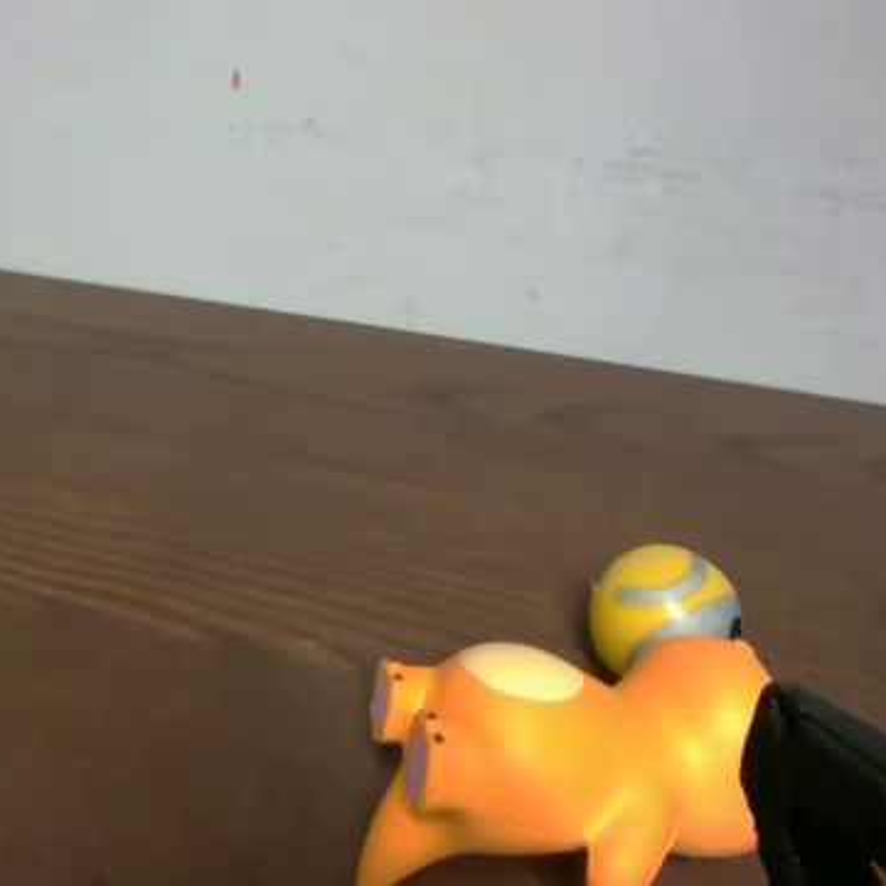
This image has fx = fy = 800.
How far apart sideways are the gripper tips and the yellow ball, and in what direction?
=> The arm's lateral step to align the jaws with the yellow ball is 119 millimetres to the right.
Where's the orange toy animal relative to you, gripper frame, all three ways?
=> In the tool frame, the orange toy animal is offset from the fingertips by 57 millimetres to the right, 104 millimetres down and 88 millimetres forward.
How much further along its pointing direction must the tool tip go to reach the level of the yellow ball?
=> Ignoring sideways offset, the yellow ball is ahead of the fingertips along the tool axis by 173 millimetres.
